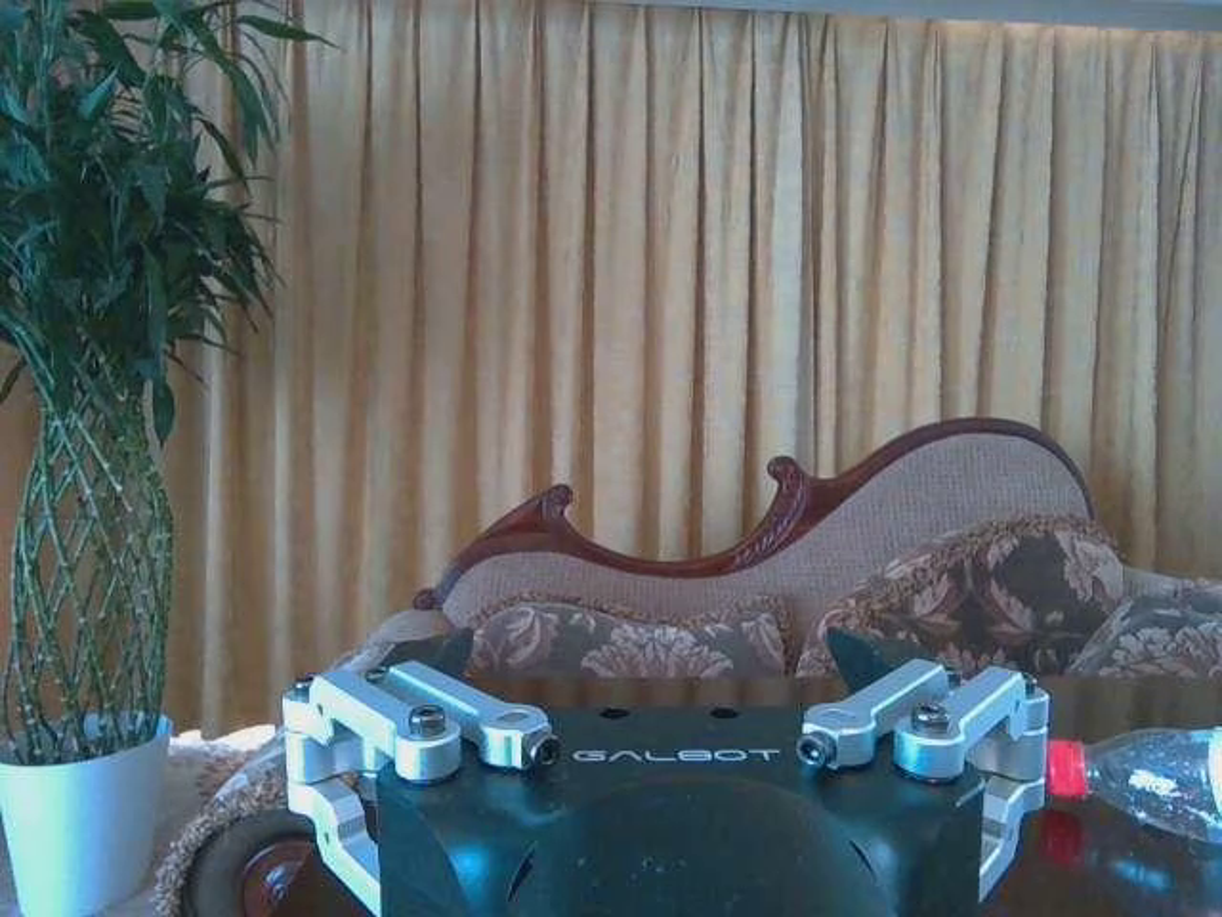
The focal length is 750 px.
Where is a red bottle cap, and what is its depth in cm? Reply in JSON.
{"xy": [1066, 755], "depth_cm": 44.6}
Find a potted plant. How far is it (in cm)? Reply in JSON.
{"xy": [134, 249], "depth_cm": 154.4}
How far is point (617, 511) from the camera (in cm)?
232.1
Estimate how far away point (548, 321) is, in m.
2.302
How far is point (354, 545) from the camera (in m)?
2.308
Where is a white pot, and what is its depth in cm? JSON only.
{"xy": [79, 820], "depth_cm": 154.3}
